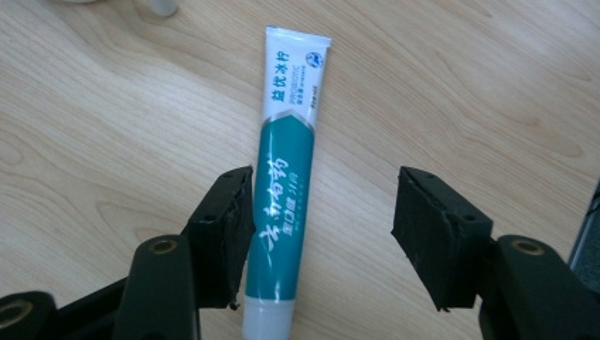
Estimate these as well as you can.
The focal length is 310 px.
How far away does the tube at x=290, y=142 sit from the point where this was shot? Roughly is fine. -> 19 centimetres
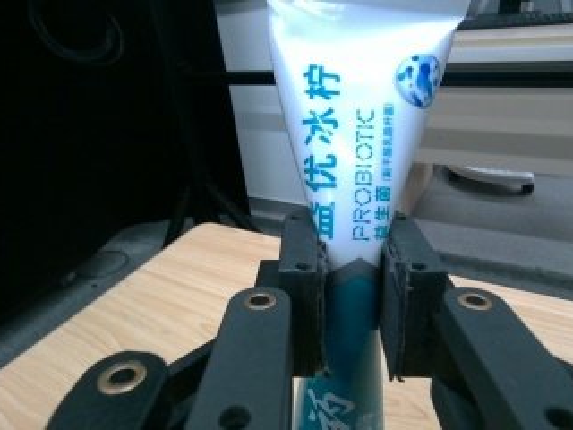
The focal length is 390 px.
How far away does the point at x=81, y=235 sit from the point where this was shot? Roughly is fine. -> 141 centimetres
